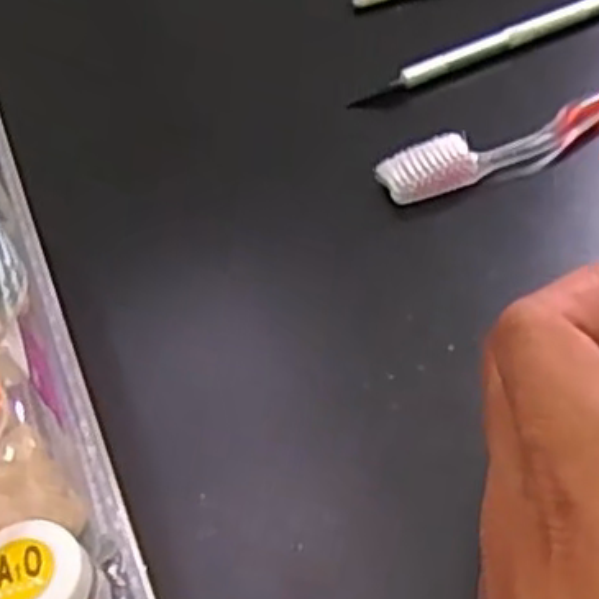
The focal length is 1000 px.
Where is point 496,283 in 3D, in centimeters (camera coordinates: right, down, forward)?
(7.3, -0.6, 36.1)

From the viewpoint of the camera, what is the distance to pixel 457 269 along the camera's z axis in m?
0.365

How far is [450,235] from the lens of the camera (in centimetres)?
37.4

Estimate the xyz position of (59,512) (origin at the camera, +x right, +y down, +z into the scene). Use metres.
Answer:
(-0.072, 0.066, 0.311)

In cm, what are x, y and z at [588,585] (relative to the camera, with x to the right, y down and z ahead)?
(5.9, 5.8, 19.4)

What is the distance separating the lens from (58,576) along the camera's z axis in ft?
0.898

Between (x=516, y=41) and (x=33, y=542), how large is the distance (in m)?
0.280

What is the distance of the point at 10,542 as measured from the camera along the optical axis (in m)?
0.282

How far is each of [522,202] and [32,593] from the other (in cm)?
22.1

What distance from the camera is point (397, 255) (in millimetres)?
370

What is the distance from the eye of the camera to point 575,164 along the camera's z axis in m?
0.381

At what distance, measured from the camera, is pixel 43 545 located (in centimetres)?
28.0

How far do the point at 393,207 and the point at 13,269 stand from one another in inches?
5.71

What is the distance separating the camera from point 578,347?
8.57 inches

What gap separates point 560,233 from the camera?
14.54 inches
